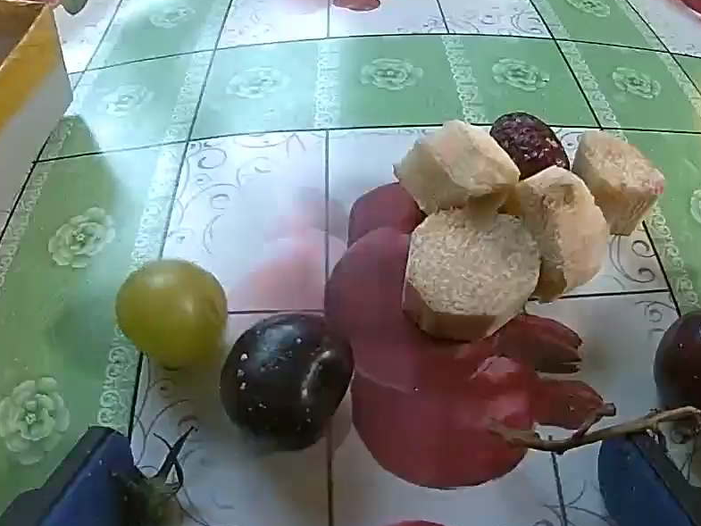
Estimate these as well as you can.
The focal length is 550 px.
Query: Does moving the dark plum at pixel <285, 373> leftward, as the camera sees it, eat into the gap between it and the green grape at pixel <171, 309>?
Result: Yes.
Query: If a pointer landed on the dark plum when it was meant for the green grape at pixel <171, 309>, which direction would correct it, left or right?
Result: Left.
